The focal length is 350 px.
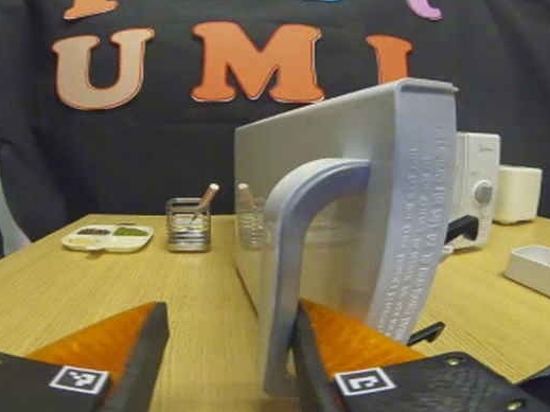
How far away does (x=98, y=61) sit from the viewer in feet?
2.73

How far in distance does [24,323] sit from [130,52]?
885 mm

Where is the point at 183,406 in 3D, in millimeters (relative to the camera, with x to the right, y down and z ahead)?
(-62, 181, 217)

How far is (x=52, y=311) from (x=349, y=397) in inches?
15.49

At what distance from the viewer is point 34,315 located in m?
0.31

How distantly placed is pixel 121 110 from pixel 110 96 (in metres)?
0.06

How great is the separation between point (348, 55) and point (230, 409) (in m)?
1.03

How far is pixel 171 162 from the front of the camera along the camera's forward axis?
3.074ft

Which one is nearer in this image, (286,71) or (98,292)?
(98,292)

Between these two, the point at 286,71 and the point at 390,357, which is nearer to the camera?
the point at 390,357

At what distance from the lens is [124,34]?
2.690 feet

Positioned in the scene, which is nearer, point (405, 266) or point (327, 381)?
point (327, 381)

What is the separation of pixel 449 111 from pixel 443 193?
0.04 metres

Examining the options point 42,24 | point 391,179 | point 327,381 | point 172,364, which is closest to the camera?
point 327,381

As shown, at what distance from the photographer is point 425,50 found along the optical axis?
3.122 feet

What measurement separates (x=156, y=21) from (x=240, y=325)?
964 mm

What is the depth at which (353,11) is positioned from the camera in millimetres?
907

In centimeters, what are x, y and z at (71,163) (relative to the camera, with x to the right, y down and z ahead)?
(-62.6, -14.0, 90.4)

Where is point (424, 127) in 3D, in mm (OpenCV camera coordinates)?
(57, -31, 116)

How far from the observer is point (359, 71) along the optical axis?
94.4 cm

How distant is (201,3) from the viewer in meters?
0.84

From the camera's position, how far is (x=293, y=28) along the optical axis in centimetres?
88.8

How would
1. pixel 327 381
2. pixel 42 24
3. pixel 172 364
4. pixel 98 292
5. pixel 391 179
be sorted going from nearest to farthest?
1. pixel 327 381
2. pixel 391 179
3. pixel 172 364
4. pixel 98 292
5. pixel 42 24
